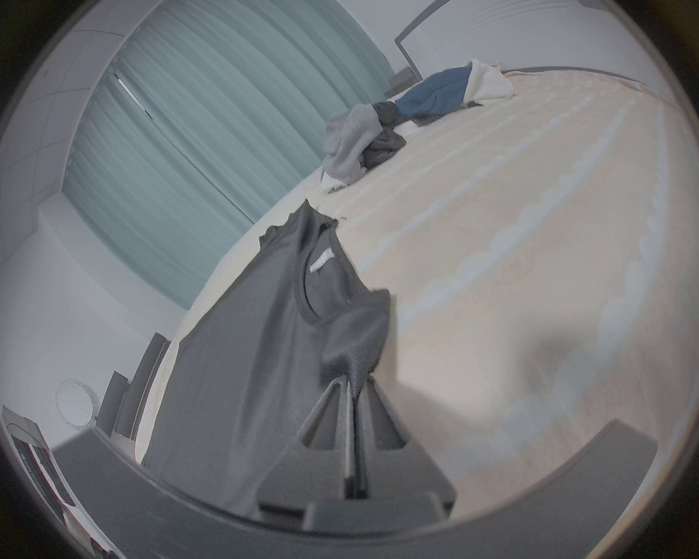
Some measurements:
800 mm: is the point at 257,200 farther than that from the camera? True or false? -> true
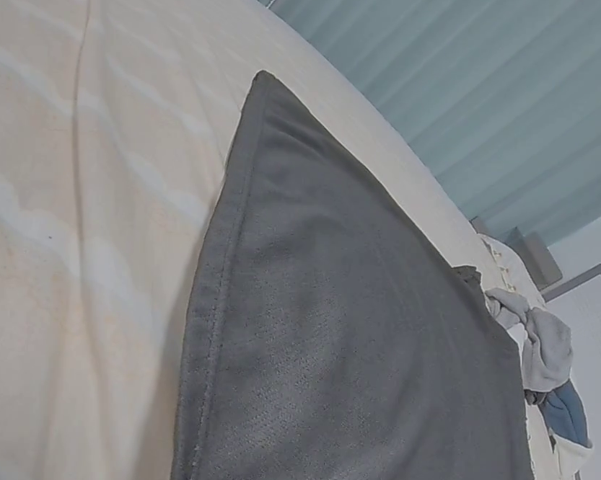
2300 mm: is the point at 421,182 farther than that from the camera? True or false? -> false
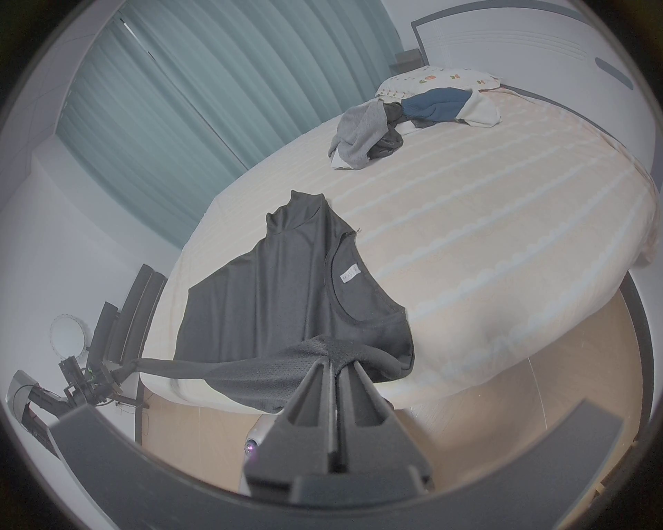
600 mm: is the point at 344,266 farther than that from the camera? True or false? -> false
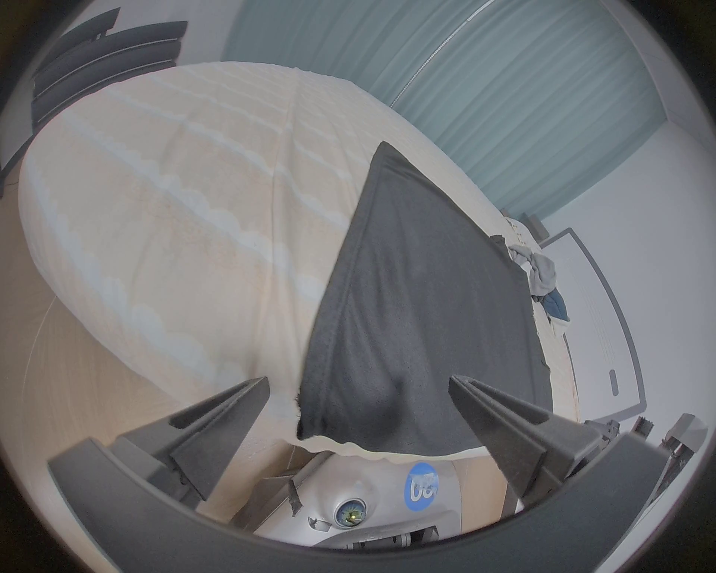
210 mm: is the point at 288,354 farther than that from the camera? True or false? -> false
